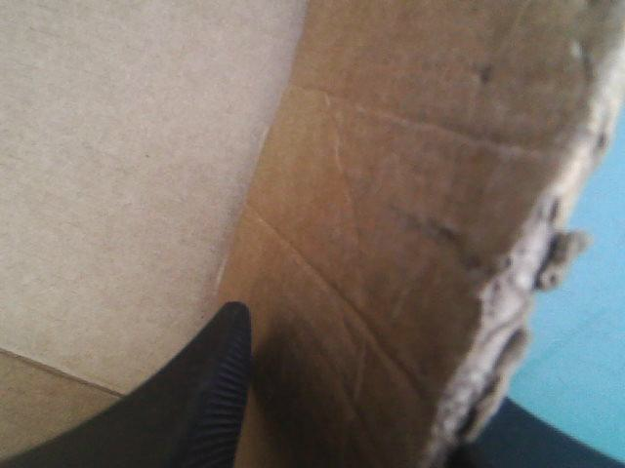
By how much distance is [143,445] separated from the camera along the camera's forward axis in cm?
6.3

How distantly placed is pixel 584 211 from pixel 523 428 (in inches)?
4.54

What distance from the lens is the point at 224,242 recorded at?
16.7 cm

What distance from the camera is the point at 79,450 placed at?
6.1 centimetres

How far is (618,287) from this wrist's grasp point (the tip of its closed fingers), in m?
0.111

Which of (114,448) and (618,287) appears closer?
(114,448)

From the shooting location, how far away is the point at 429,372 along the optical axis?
71 millimetres

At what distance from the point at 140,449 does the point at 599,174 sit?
159 millimetres

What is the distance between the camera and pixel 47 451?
0.060 meters

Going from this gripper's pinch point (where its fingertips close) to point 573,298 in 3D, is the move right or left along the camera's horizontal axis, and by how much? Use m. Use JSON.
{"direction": "right", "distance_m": 0.089}

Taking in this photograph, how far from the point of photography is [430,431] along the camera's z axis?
7.1cm

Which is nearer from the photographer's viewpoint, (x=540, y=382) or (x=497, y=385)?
(x=497, y=385)

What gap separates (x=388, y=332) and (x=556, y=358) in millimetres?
119

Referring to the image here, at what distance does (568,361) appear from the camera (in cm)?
17.0

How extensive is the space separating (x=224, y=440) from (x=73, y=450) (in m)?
0.038

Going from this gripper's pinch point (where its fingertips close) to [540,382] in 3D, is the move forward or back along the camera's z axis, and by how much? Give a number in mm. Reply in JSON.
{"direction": "forward", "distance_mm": 50}

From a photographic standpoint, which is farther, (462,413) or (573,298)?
(573,298)

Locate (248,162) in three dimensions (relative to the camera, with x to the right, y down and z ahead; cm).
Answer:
(-2.1, -1.7, 16.2)

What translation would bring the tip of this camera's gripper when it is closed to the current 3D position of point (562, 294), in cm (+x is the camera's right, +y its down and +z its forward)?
(8.5, -0.3, 4.6)

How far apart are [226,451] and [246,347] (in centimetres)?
2.2

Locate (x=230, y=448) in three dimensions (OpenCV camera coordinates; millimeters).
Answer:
(-17, 49, 100)

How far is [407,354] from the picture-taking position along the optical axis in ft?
0.249

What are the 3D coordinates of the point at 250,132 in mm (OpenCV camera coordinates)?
(-20, -26, 161)

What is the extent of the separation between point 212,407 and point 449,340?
0.041m

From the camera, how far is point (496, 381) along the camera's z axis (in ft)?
0.233
